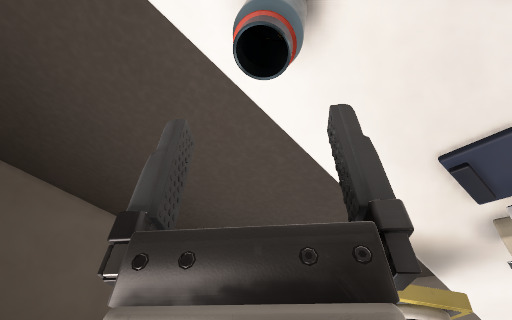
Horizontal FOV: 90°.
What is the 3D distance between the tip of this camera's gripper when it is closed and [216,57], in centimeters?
21.3

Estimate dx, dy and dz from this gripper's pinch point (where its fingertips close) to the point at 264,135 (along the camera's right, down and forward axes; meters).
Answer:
(0.052, -0.136, 1.475)

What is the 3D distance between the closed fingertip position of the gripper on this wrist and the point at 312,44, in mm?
195

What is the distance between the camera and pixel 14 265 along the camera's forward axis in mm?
2136

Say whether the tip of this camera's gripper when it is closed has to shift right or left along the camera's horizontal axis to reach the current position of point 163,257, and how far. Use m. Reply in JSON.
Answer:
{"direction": "left", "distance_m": 0.026}

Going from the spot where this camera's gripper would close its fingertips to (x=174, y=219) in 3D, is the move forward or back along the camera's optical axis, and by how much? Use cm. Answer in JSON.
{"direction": "back", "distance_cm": 2.6}

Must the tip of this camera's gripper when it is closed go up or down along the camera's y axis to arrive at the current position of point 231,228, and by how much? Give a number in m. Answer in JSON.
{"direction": "down", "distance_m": 0.037}

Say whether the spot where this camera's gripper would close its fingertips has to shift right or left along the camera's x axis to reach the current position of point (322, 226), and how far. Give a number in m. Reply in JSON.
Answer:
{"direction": "right", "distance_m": 0.017}

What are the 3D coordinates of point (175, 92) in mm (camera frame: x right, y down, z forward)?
(-460, -386, 1463)

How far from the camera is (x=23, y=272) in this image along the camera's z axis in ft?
7.081

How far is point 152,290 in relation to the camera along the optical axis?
0.207 feet

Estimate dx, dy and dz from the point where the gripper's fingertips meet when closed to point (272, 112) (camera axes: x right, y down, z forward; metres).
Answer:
(0.022, -0.048, 0.227)

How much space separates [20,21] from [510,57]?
1.864m

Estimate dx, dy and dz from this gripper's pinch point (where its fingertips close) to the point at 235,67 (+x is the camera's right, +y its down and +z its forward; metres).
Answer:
(-0.026, -0.096, 0.185)

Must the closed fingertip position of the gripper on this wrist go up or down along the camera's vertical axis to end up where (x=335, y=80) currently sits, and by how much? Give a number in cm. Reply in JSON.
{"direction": "up", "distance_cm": 7.7}

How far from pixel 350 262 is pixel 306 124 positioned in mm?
314

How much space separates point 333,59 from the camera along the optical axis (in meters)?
0.288

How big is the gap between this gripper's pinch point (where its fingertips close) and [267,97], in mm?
220

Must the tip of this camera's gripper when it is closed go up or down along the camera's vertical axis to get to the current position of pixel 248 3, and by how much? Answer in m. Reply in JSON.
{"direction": "up", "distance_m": 0.102}

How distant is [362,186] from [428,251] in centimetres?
63.4
